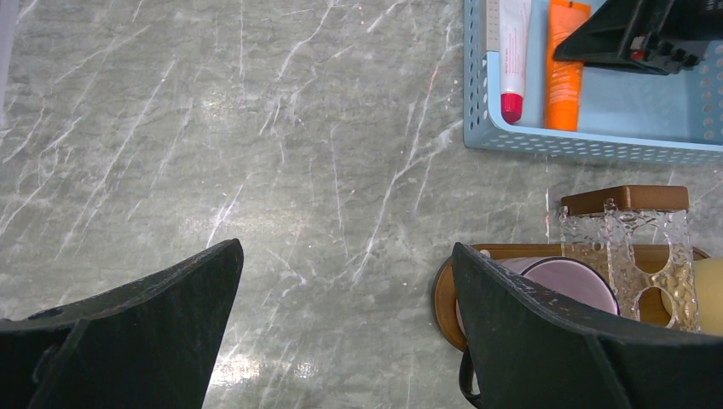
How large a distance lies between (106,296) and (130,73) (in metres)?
0.314

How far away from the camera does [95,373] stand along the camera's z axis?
68 millimetres

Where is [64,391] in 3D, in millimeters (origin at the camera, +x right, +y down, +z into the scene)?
(-51, 32, 62)

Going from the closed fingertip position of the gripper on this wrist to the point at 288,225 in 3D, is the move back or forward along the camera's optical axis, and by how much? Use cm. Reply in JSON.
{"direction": "forward", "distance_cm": 18.5}

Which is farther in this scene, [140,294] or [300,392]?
[300,392]

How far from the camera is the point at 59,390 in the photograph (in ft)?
0.201

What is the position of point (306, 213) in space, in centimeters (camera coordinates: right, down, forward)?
(-4.9, 0.6, 33.8)

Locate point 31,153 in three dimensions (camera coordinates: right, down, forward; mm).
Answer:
(-279, -45, 308)

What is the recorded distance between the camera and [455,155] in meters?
0.367

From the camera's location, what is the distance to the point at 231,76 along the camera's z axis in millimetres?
341

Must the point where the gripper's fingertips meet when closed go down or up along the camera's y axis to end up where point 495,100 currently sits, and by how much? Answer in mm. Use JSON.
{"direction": "up", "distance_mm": 101}

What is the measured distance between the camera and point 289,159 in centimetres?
34.1

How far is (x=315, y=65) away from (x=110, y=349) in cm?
32.7

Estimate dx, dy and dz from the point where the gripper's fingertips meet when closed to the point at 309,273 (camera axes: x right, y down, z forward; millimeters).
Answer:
(-40, 43, 183)

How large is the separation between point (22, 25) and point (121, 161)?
147mm

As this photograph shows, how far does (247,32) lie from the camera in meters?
0.348

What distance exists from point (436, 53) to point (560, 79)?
121 millimetres

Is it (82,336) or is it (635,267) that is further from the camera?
(635,267)

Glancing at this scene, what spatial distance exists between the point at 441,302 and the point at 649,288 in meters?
0.165

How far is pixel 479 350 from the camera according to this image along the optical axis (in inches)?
4.52

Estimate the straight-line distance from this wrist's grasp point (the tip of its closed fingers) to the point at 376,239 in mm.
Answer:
198

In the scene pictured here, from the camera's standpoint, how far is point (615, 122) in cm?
39.7

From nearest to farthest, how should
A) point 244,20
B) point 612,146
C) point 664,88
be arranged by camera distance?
point 612,146 → point 244,20 → point 664,88

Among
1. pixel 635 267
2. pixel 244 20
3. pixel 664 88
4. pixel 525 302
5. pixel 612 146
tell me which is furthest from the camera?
pixel 664 88

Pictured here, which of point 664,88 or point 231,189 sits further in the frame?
point 664,88

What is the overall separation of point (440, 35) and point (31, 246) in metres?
0.420

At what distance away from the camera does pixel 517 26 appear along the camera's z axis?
0.370 metres
